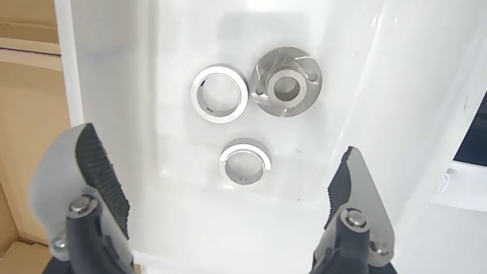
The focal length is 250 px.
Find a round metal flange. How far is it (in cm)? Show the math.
Pixel: (284, 82)
Edges: (263, 109), (308, 54)
Span in pixels = sqrt((308 - 263)**2 + (109 - 54)**2) = 71 px
Real span ~ 5.4 cm
Distance = focal length * real span / span in pixels = 250 * 5.4 / 71 = 19.0 cm
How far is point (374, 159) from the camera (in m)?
0.22
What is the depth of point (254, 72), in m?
0.20
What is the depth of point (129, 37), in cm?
18.0
